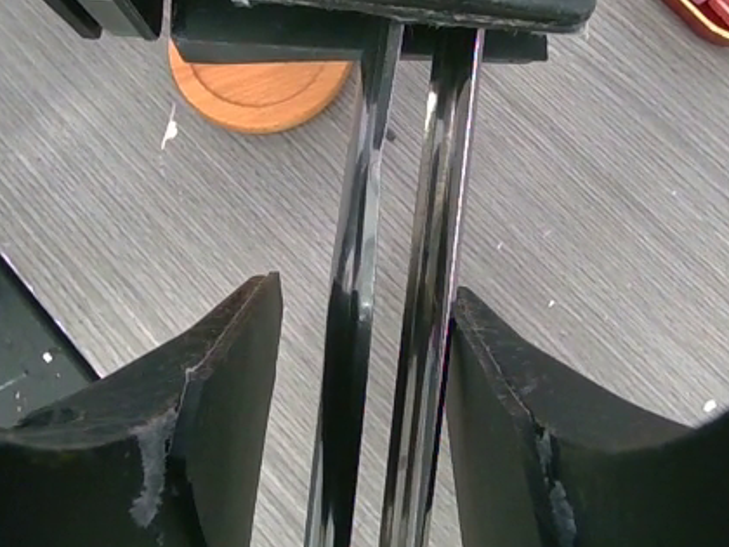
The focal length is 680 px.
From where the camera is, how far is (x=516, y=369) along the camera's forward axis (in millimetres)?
95

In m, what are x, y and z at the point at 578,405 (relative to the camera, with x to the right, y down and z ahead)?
(0.025, 0.015, 0.082)

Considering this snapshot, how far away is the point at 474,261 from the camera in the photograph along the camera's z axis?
311 millimetres

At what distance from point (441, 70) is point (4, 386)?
27.0 centimetres

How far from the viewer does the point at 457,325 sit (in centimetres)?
12.0

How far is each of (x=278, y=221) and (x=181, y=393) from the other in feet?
0.77

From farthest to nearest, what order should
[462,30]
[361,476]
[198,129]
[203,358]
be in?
[198,129], [361,476], [462,30], [203,358]

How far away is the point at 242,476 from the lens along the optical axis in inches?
4.49

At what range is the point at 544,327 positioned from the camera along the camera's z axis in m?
0.31

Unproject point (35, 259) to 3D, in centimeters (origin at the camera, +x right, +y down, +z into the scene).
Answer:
(-15.6, -0.7, 32.2)

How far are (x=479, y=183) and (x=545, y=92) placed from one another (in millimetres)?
55

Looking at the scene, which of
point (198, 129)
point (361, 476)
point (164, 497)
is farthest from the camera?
point (198, 129)

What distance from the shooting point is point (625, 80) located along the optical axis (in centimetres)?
31.8

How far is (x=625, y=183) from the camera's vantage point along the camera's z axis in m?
0.31

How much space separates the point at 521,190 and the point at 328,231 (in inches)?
3.61

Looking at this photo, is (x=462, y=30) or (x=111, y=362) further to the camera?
(x=111, y=362)

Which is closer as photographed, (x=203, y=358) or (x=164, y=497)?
(x=164, y=497)

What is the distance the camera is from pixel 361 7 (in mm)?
114

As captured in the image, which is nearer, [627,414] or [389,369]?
[627,414]

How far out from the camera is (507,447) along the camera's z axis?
7.9cm

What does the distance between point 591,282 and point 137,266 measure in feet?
0.68

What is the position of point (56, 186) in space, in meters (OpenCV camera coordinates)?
(-0.149, -0.042, 0.326)

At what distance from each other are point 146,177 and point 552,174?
0.19 meters
